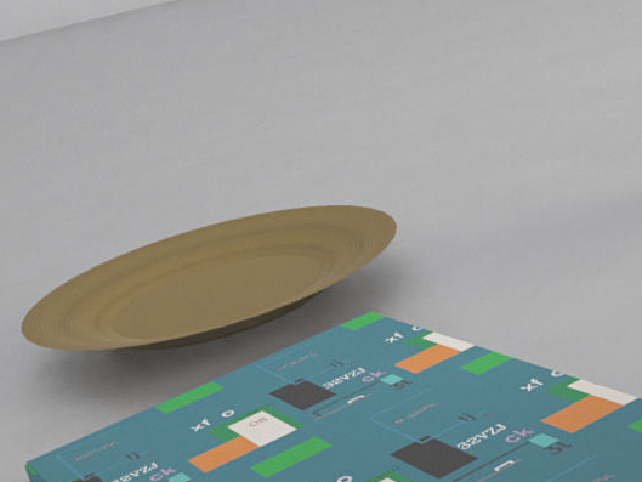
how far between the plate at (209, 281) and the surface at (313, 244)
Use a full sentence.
In the real scene, the plate at (209, 281) and the surface at (313, 244) are separated by 58 millimetres, point to point.
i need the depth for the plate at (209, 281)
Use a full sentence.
The camera sees the plate at (209, 281) at a depth of 645 millimetres.
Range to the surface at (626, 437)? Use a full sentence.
In this image, the depth of the surface at (626, 437) is roughly 352 millimetres.
